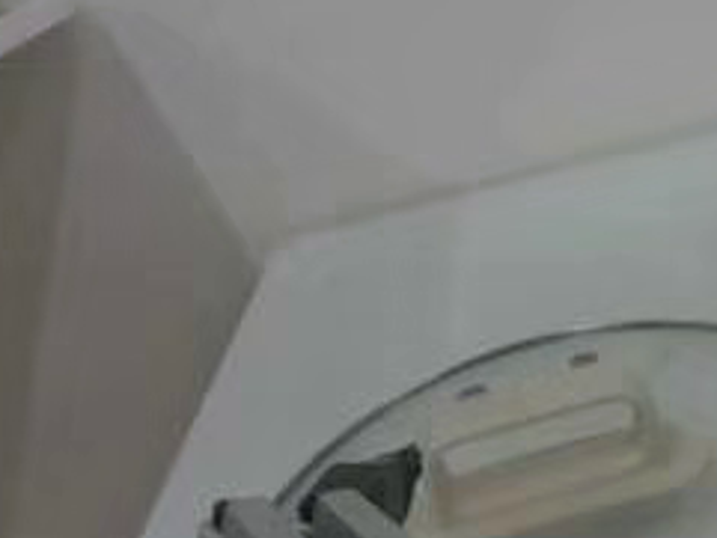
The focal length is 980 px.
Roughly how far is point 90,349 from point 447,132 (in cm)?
32.3

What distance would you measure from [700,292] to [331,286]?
0.24m

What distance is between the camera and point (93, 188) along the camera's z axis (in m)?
0.74

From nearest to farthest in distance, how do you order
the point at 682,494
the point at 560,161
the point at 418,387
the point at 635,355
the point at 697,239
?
the point at 682,494
the point at 635,355
the point at 418,387
the point at 697,239
the point at 560,161

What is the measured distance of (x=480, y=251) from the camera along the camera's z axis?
1.993 feet

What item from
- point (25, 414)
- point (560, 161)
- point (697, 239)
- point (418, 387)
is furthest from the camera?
point (25, 414)

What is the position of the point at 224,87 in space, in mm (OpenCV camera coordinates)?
(-86, -124, 697)

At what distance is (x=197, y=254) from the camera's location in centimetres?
75.8

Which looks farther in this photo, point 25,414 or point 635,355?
point 25,414

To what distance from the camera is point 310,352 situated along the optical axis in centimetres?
56.4

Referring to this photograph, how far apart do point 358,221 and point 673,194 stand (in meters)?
0.23

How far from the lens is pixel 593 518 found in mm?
343

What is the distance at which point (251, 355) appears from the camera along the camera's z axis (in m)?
0.58

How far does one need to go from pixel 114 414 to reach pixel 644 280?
473mm

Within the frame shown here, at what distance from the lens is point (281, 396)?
0.53 meters

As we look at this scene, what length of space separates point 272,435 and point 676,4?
37.9 centimetres

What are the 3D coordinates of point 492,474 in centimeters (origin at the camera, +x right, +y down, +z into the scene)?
(4.9, 7.4, 35.4)

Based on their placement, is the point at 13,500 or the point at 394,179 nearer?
the point at 394,179

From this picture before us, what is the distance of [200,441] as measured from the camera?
1.705 feet

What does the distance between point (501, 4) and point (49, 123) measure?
320 millimetres

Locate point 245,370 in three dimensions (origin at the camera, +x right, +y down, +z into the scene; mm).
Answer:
(-58, 55, 572)

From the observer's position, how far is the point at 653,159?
0.64m

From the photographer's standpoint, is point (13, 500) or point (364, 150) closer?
point (364, 150)
